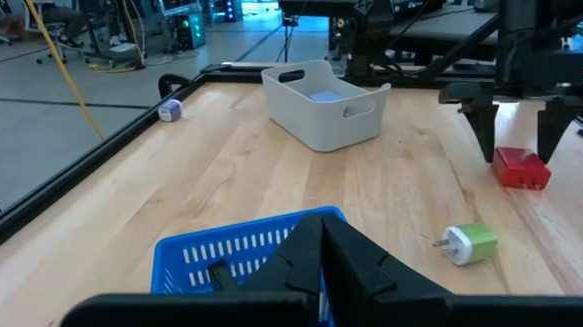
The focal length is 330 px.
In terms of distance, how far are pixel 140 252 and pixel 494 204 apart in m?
0.392

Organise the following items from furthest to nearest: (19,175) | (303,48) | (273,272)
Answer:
(303,48), (19,175), (273,272)

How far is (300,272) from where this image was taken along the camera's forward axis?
66mm

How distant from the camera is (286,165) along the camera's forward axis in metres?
0.457

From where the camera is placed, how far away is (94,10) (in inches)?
148.63

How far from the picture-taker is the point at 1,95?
330.2 centimetres

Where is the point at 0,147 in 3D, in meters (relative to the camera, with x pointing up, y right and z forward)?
(0.117, -2.130, 2.326)

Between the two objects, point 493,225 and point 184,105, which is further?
point 184,105

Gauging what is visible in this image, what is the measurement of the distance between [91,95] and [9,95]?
902mm

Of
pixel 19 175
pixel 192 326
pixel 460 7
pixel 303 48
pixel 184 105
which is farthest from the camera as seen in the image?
pixel 303 48

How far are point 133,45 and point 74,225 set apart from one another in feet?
14.086

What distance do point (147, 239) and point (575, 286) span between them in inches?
15.86

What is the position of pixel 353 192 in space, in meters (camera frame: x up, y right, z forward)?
(-0.036, 0.076, 0.401)

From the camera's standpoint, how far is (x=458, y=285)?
0.282m

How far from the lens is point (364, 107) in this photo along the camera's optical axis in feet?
1.548

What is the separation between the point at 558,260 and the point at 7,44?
6.740m

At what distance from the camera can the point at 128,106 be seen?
2942mm

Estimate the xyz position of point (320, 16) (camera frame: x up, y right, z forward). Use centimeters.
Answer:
(48.8, 9.4, 107.7)

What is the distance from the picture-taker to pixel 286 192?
40.4 cm

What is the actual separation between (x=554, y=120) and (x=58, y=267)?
568 mm

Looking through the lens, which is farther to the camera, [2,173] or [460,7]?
[2,173]

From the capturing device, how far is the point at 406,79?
0.716 metres

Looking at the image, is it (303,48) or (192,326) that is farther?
(303,48)
